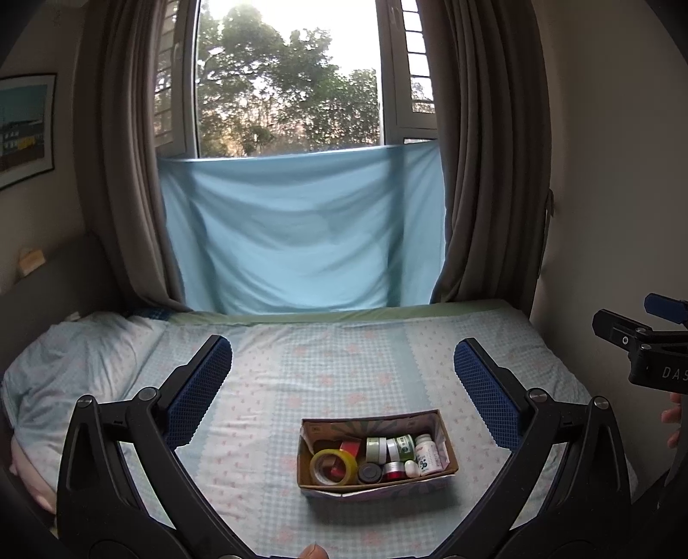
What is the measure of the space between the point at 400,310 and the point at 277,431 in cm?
65.7

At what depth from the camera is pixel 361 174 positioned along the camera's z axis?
3.414ft

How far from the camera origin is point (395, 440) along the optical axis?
0.481 m

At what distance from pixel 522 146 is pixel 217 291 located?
1553 mm

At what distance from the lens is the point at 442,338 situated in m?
0.856

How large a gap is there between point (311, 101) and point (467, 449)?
130.2cm

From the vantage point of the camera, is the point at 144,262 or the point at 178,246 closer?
the point at 144,262

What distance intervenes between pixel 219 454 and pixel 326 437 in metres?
0.286

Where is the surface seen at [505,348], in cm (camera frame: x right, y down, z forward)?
(55.6, 29.3, 75.8)

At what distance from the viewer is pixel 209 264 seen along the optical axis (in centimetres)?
119.5

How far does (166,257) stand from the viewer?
1.019 metres

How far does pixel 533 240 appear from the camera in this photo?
90.2 centimetres

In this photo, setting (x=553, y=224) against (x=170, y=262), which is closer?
(x=553, y=224)

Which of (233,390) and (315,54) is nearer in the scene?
(233,390)

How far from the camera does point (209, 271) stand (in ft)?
3.987

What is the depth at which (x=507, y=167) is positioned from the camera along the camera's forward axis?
813 millimetres

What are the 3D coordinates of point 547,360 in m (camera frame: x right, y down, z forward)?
(0.694, 0.333, 0.662)
